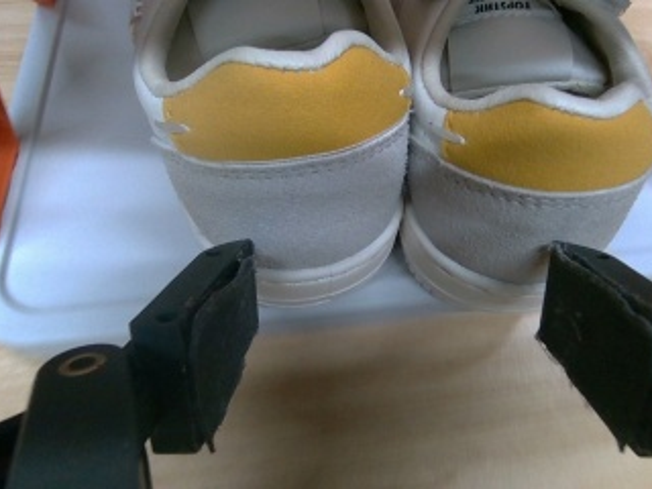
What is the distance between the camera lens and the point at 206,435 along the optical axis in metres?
0.072

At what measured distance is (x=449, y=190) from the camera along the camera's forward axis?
0.088m

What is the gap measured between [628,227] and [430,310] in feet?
0.254

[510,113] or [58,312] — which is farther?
[58,312]

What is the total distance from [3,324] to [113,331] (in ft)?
0.094

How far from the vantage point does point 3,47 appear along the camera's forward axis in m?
0.190

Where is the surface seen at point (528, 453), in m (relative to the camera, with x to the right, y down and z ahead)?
(0.058, 0.060, 0.122)

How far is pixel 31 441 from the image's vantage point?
2.00 inches

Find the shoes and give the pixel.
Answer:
(396, 174)

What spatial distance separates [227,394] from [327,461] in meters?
0.056

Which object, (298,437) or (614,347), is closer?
(614,347)

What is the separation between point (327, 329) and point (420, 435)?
0.041 meters

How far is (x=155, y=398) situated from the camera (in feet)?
0.226

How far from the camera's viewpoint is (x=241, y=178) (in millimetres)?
80

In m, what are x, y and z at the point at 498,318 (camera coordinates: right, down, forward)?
(0.056, 0.024, 0.141)

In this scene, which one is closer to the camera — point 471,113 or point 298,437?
point 471,113

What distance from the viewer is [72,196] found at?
0.148 metres

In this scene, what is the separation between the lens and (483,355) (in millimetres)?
135
